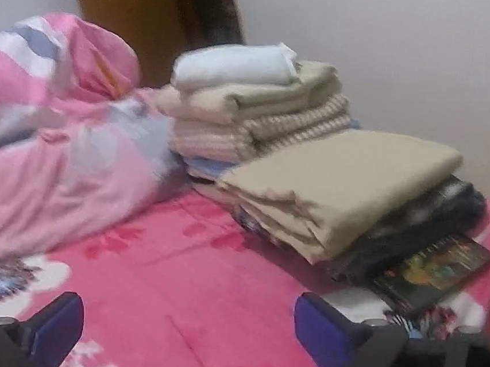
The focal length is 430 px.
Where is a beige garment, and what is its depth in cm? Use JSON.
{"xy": [229, 104], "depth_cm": 58.2}
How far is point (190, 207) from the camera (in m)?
0.789
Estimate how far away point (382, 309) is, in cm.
40.1
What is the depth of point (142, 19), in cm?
262.3
